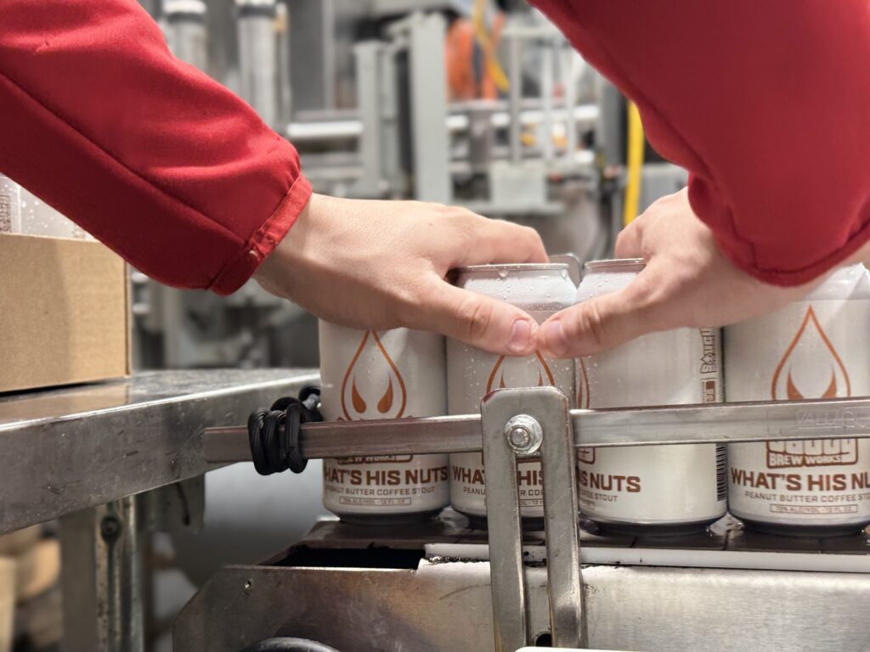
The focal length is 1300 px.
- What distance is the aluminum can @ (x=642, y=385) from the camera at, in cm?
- Maybe 58.2 centimetres.
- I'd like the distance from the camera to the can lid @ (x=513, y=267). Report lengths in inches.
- 23.8 inches, roughly.
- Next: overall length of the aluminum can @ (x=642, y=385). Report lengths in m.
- Around 0.123 metres, longest side.
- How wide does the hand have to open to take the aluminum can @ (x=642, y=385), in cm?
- My estimate is 6.7 centimetres.
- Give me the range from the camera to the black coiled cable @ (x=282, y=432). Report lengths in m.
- Depth: 0.596 metres.
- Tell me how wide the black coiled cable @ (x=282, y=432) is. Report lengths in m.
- Just about 0.033 metres.
